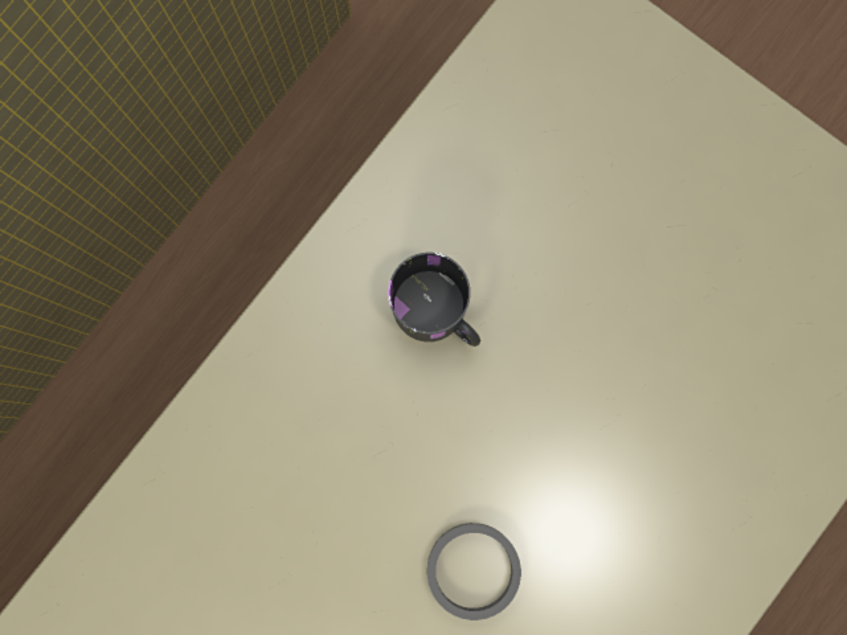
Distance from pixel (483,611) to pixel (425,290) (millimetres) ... 327
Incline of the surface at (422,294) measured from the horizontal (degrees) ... 0
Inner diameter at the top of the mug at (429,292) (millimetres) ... 75
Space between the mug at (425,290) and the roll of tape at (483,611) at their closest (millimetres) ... 176
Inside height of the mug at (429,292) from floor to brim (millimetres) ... 94
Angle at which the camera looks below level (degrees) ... 83
